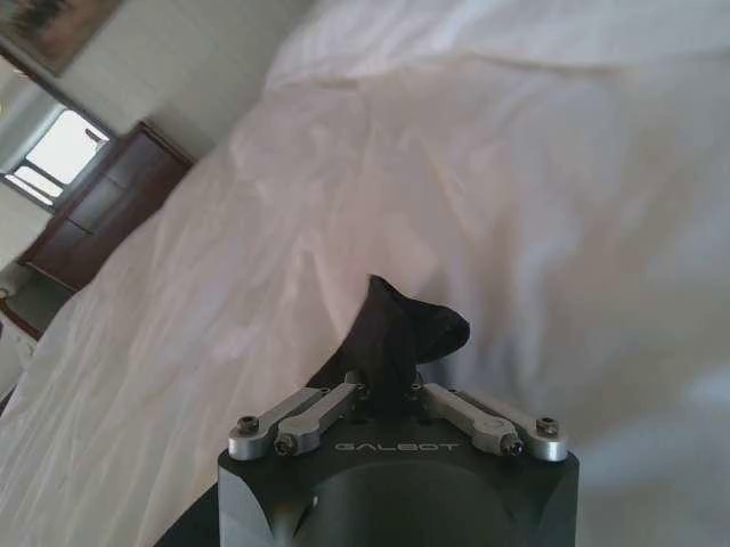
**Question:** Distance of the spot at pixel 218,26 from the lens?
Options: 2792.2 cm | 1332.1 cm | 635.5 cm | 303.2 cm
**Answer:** 303.2 cm

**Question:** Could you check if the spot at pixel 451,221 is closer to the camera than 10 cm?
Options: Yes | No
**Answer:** No

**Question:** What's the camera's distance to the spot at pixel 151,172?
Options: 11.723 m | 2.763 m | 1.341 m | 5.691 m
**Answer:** 2.763 m

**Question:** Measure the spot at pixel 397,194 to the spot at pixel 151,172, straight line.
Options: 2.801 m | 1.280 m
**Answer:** 2.801 m

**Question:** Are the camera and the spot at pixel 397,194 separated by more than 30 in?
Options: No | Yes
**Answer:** No

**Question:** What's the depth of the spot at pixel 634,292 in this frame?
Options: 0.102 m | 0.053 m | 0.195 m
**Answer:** 0.195 m

